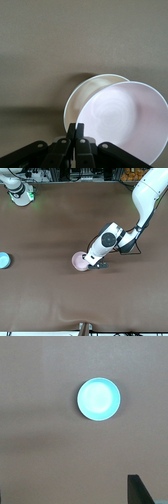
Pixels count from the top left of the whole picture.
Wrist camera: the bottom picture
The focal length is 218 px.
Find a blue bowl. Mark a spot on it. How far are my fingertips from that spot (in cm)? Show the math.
Where the fingertips would meet: at (63, 479), depth ≈ 16.4 cm
Blue bowl: at (98, 400), depth ≈ 64.5 cm
Forward = object depth - fingertip depth = 64.5 - 16.4 = 48.1 cm
Right of the fingertips ≈ 7.2 cm
Down from the fingertips ≈ -6.0 cm
Distance = √(forward² + right² + down²) = √(48.1² + 7.2² + (-6.0)²) = 49.0 cm
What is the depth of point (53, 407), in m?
0.650
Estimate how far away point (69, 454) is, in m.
0.669
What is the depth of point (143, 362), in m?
0.641
